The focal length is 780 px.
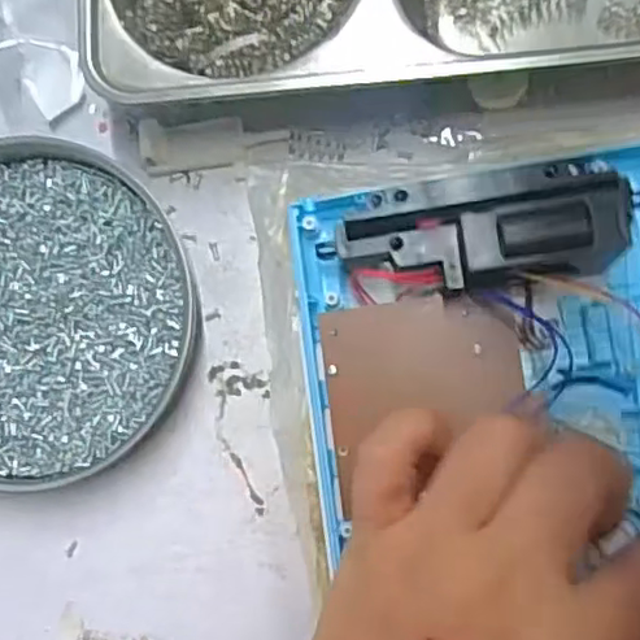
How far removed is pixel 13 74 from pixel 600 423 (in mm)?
280

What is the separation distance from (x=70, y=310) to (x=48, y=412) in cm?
4.3

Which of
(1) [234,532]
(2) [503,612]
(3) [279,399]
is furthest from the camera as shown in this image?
(1) [234,532]

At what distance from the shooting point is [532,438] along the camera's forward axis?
0.696ft

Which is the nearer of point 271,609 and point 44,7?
point 271,609

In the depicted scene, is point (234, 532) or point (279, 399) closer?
point (279, 399)

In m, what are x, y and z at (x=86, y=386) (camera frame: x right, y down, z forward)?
(-0.096, 0.027, 0.316)

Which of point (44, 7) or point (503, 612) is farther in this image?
point (44, 7)

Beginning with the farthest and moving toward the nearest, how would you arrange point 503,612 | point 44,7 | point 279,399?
1. point 44,7
2. point 279,399
3. point 503,612

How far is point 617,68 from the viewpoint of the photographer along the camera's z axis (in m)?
0.310

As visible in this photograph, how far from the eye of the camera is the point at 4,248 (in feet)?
1.069

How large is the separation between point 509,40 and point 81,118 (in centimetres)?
18.1

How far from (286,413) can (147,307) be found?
0.079 metres

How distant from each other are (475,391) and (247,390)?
0.103m

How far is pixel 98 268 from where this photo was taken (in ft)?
1.057

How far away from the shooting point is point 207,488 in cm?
31.5

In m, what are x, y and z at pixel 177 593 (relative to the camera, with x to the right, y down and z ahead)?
(-0.059, 0.113, 0.312)

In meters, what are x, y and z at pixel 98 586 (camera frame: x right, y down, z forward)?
(-0.092, 0.111, 0.317)

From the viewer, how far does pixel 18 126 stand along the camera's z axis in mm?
341

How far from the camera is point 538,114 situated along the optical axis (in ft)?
1.040

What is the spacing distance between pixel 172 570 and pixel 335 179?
6.70 inches

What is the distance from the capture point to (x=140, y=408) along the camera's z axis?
31.1 centimetres

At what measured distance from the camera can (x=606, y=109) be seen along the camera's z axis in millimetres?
313
